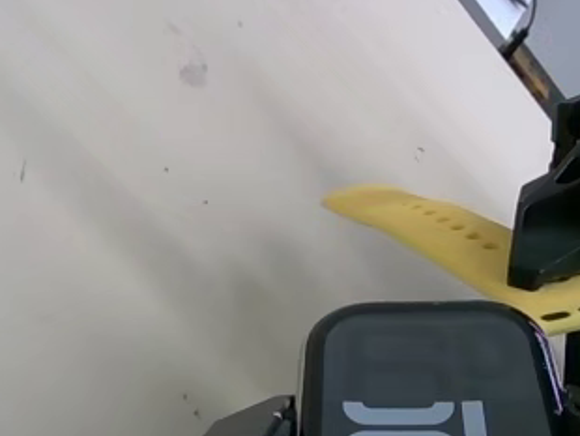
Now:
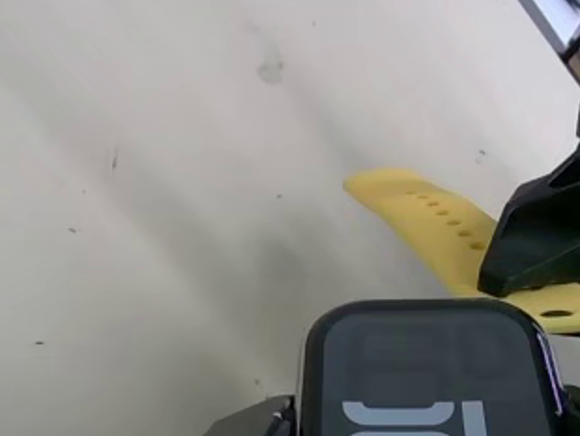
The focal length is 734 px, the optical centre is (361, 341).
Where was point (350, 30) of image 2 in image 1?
[279, 30]
